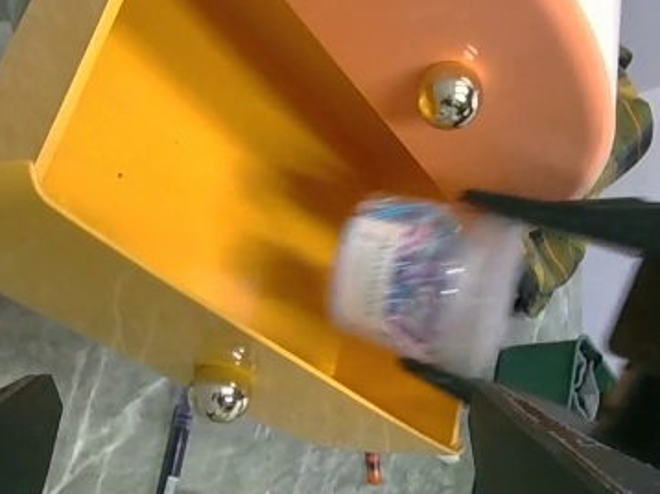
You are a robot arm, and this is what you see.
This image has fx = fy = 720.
From where this photo was taken, how far away is the spot at (x=58, y=376), in centimeters? -> ~35.1 cm
How long would a straight line from the spot at (x=94, y=428) to the spot at (x=384, y=334) be, in centimeters? -> ~18.4 cm
Am I right that the spot at (x=214, y=351) is closer to the camera than the spot at (x=41, y=365), or not? -> yes
Order the spot at (x=421, y=448) and the spot at (x=124, y=421) by distance to the camera: which is closest? -> the spot at (x=421, y=448)
How far into the scene is the spot at (x=94, y=428), counting from the camera, in centimeters? -> ~36.3 cm
What depth does the camera see the spot at (x=384, y=334) at, in centimeters? -> ~26.4 cm
What's the spatial distance between the spot at (x=421, y=448) and the spot at (x=214, y=351), in centimeters? -> ~11.1 cm
